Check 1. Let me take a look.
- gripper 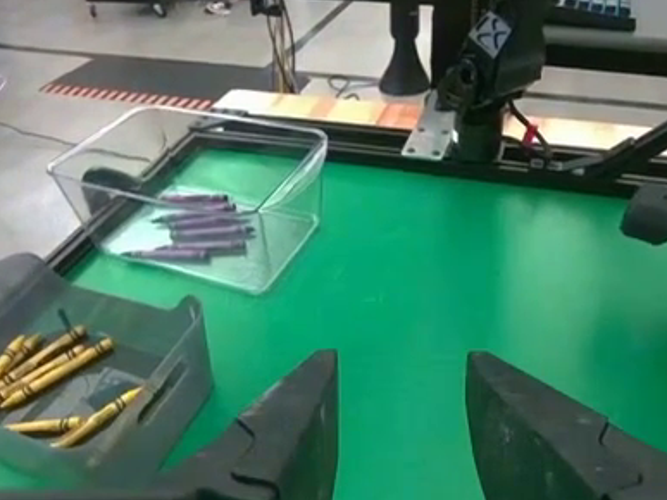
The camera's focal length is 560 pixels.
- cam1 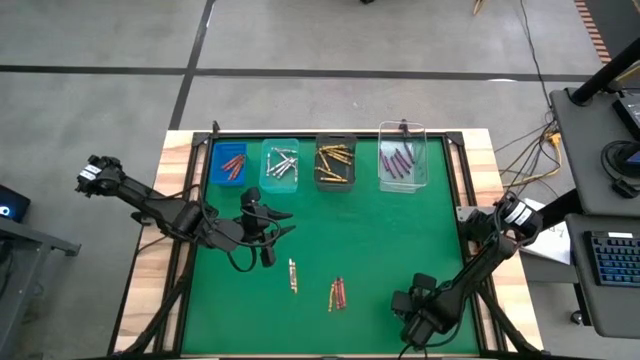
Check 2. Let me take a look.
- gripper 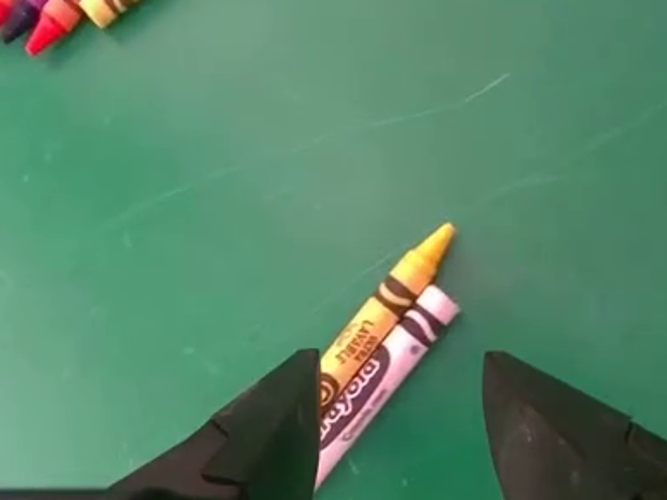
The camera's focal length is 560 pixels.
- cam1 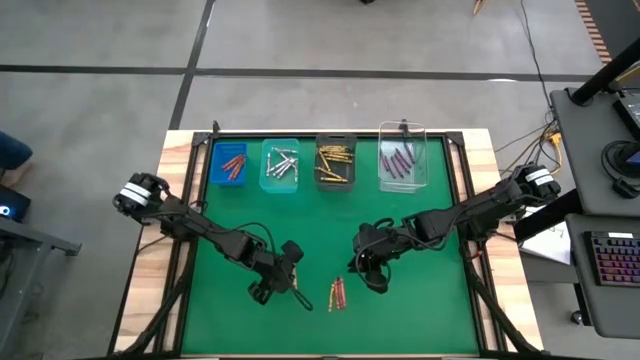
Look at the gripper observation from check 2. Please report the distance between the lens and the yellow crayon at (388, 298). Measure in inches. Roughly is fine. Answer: 5
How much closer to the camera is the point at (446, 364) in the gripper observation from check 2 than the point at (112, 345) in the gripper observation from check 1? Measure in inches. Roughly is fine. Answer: 14
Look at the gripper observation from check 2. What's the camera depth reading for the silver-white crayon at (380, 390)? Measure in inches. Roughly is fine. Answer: 5
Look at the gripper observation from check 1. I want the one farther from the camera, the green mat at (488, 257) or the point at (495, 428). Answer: green mat at (488, 257)
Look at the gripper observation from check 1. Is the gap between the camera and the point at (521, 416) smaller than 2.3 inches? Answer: No
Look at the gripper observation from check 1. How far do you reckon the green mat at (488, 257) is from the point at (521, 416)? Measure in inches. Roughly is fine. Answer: 19
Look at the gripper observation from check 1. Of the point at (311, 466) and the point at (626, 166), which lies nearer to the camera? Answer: point at (311, 466)
